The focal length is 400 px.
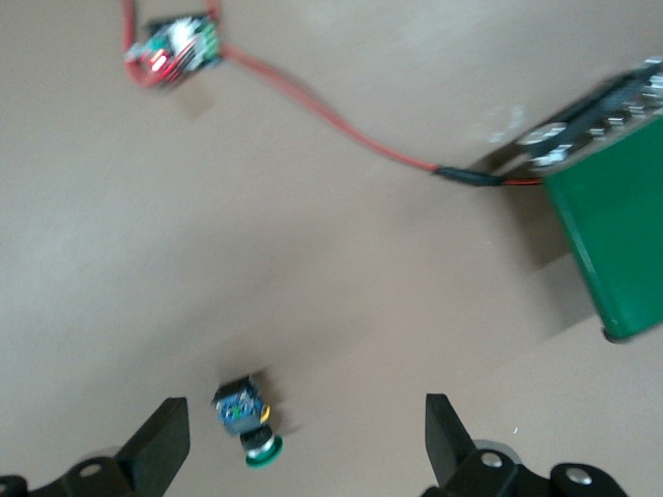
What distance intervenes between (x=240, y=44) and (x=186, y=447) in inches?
10.93

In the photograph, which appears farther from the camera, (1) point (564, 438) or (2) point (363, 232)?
(1) point (564, 438)

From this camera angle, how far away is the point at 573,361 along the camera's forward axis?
392mm

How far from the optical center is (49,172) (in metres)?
0.318

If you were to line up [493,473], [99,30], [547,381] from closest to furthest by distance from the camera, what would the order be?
[493,473] → [99,30] → [547,381]

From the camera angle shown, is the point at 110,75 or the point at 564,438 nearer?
the point at 110,75

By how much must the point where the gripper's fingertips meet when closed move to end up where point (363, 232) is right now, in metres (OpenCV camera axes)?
(0.035, -0.080, 0.182)

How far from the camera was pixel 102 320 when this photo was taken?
354 millimetres

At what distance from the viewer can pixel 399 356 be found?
381 millimetres

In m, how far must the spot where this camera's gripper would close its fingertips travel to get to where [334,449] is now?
0.277

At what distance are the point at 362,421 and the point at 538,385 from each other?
179mm

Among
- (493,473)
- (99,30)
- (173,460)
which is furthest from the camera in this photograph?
(99,30)

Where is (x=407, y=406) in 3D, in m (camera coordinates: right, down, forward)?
(0.072, 0.152, 0.395)

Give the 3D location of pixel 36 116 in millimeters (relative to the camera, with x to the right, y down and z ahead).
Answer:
(-230, -105, 307)

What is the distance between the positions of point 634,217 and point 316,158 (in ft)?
0.781

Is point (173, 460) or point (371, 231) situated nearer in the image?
point (173, 460)

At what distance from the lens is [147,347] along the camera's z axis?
1.193 feet

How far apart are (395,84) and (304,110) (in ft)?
0.245

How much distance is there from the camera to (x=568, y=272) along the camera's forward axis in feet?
1.201

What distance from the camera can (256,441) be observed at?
0.365 meters

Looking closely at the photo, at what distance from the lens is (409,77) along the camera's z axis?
0.315m

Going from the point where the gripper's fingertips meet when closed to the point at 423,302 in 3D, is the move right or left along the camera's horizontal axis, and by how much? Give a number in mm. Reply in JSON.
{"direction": "right", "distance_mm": 91}

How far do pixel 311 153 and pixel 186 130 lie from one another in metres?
0.100

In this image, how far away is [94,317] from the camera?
35.3 centimetres

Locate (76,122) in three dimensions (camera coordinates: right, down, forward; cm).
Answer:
(-20.1, -10.1, 30.9)

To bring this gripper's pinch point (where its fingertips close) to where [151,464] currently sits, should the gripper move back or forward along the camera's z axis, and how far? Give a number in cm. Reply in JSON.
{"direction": "back", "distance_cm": 4.5}

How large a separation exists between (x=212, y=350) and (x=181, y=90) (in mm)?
224
